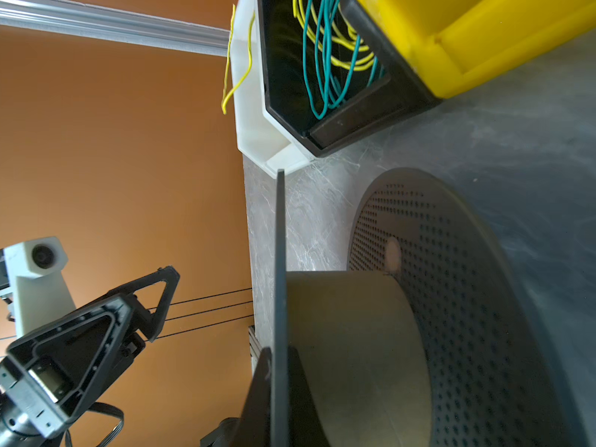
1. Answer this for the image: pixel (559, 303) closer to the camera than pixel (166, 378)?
Yep
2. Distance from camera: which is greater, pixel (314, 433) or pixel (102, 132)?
I'd go with pixel (102, 132).
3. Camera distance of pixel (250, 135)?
It's 12.9 inches away.
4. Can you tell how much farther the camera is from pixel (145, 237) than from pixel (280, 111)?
14.6 inches, approximately.
